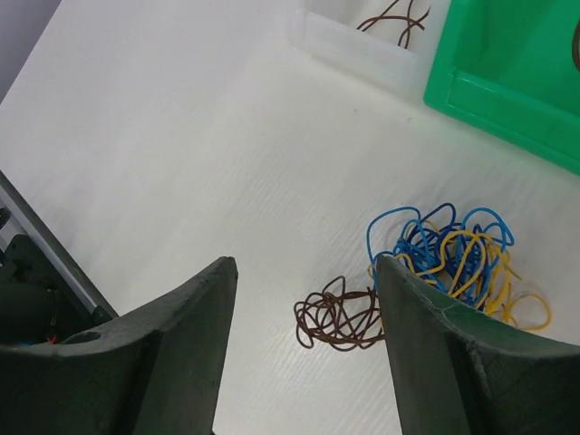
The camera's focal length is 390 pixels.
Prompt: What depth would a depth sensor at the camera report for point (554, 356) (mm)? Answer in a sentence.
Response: It's about 41 mm away.

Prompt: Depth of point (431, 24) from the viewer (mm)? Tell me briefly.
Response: 222 mm or so.

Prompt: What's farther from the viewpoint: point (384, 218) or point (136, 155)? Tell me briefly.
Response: Point (136, 155), I'd say.

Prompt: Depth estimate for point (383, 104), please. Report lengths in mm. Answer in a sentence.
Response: It's roughly 294 mm from the lens.

